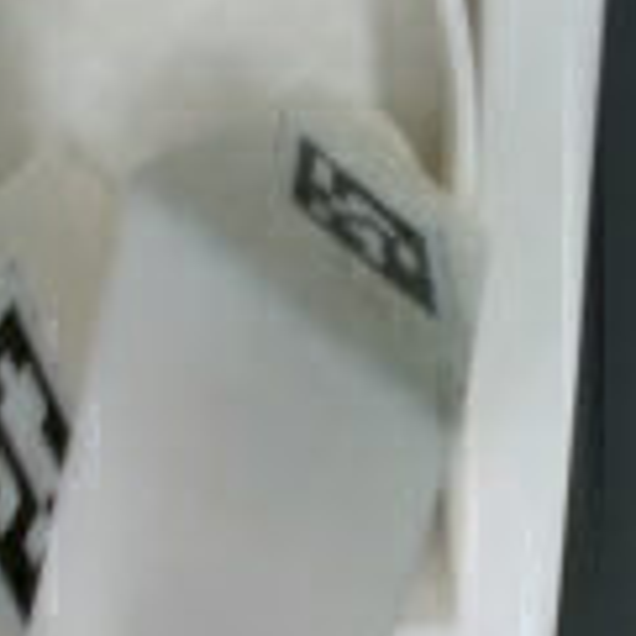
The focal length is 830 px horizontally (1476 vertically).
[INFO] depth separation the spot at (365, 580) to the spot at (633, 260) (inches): 3.6
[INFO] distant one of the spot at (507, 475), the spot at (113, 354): spot at (507, 475)
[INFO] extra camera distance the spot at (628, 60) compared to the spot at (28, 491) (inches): 2.0
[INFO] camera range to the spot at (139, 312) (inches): 3.3
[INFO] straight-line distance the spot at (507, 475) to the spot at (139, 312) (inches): 3.6
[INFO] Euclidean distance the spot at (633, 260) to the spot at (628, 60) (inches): 1.0
